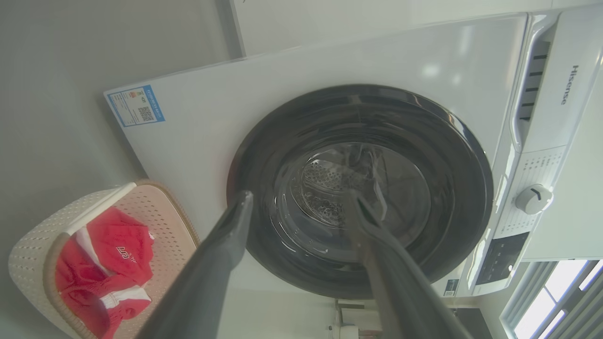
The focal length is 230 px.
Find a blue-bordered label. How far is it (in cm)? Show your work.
Position in the image: (134, 104)
Edge pixels: (131, 88), (139, 124)
Apparent size = sqrt((139 - 131)**2 + (124 - 88)**2) = 37 px
Actual size ~ 6.8 cm
Distance = focal length * actual size / apparent size = 230 * 6.8 / 37 = 42.3 cm
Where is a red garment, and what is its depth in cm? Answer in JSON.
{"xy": [103, 295], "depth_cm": 37.3}
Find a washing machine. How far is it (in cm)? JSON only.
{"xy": [421, 117], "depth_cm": 34.6}
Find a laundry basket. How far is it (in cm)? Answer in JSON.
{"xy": [143, 199], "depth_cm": 42.9}
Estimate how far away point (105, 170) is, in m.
0.47
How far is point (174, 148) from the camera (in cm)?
46.9
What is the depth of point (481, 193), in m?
0.36
